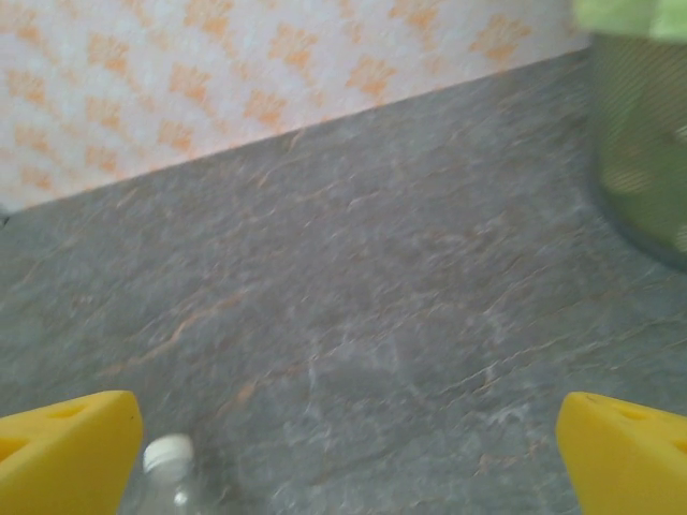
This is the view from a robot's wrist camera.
Question: Based on the hand-eye camera, up or down to aim at the bottle at x=175, y=493?
A. down
B. up
Answer: A. down

Question: Would a move to the left bring the gripper in line with the bottle at x=175, y=493?
A. No
B. Yes
Answer: B. Yes

Question: Measured only along the gripper's pointing direction, how far away from the fingertips is the bottle at x=175, y=493?
A. 13.8cm
B. 29.7cm
Answer: A. 13.8cm

